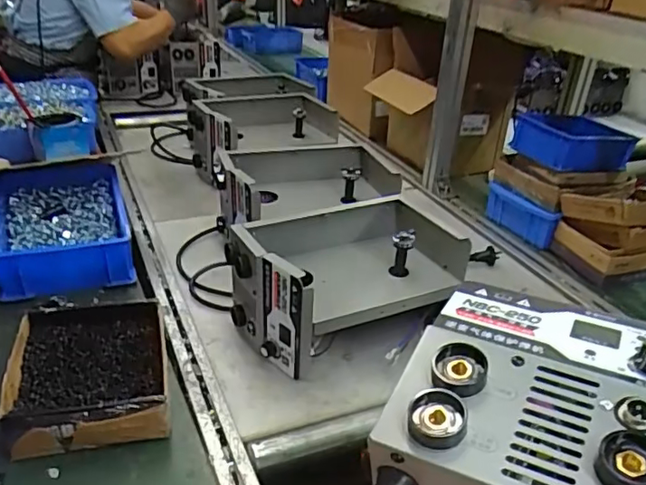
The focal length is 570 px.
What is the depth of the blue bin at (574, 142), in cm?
106.6
